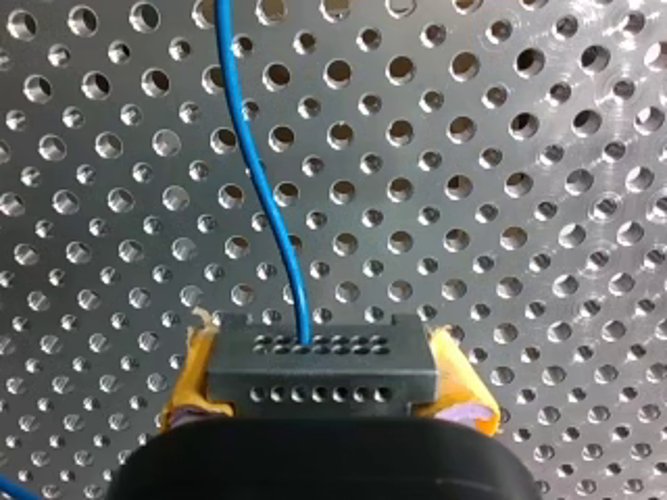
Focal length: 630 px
Ranking pixel (11, 311) and pixel (624, 26) by depth, the farther comes out as pixel (11, 311).
The range from the camera to pixel (299, 32) is 0.200 metres.
Checking pixel (376, 373) against pixel (138, 217), the one with less depth is pixel (376, 373).
